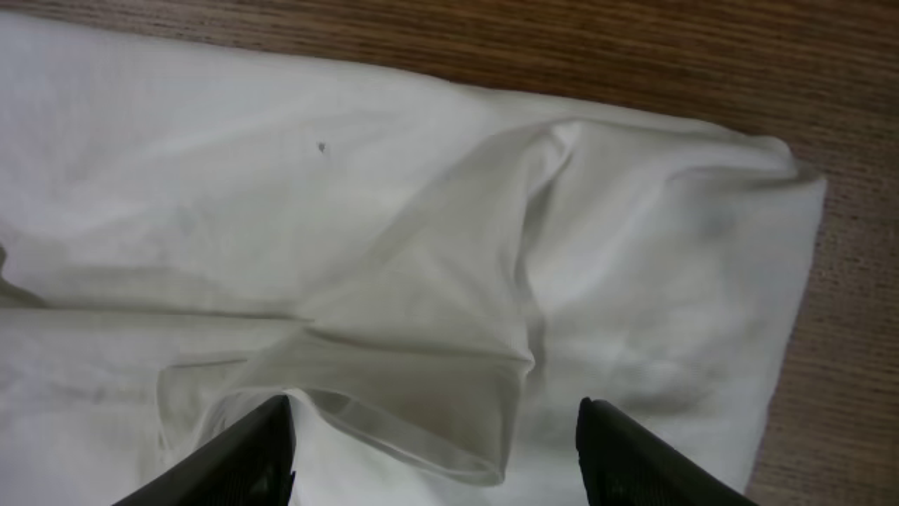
**relative position of the white fabric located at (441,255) wrt fingertips in gripper coords
(in centimeters)**
0.1 cm left, then 1.5 cm up, then 4.8 cm forward

